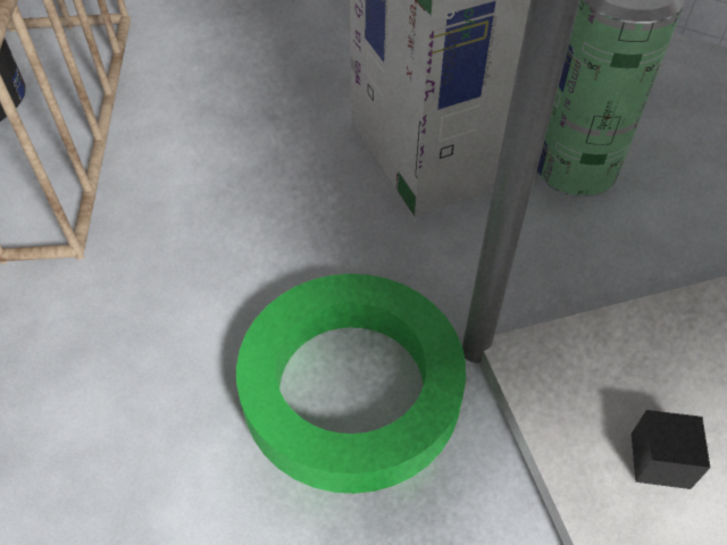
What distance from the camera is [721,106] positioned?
21.06 inches

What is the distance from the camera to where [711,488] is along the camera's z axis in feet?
1.151

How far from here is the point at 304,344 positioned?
0.413m

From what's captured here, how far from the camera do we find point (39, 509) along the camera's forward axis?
35.6 centimetres

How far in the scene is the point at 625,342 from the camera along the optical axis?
15.74 inches

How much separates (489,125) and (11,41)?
0.393 m

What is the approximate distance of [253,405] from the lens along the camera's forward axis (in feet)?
1.191

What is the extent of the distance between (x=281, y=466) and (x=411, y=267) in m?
0.145

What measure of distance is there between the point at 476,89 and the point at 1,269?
0.977ft

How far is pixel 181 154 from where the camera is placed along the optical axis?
0.505m

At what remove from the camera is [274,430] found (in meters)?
0.355

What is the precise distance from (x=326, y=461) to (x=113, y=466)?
0.362 ft

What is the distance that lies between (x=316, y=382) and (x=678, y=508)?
184 mm

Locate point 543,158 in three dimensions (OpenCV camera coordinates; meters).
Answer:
(0.114, -0.072, 0.476)

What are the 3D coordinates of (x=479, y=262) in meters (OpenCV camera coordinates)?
(0.054, -0.004, 0.347)

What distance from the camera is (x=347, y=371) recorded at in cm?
40.2

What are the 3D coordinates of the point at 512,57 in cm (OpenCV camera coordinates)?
(8.0, -11.5, 40.1)
